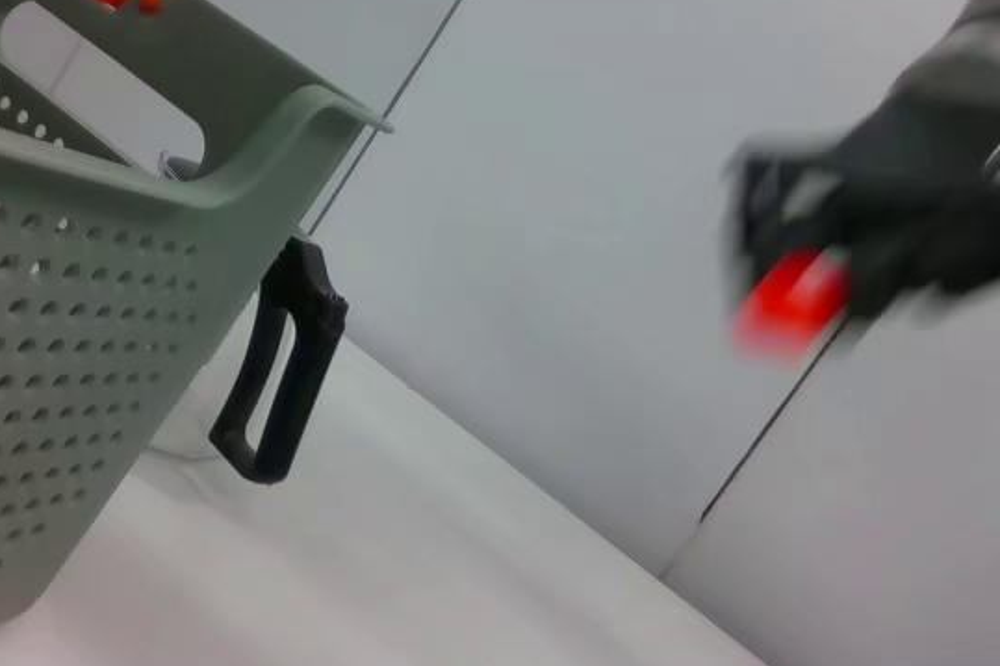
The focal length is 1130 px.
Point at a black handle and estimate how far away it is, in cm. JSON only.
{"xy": [297, 288], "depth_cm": 50.1}
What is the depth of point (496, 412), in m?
0.910
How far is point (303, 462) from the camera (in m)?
0.623
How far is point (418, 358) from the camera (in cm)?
93.4
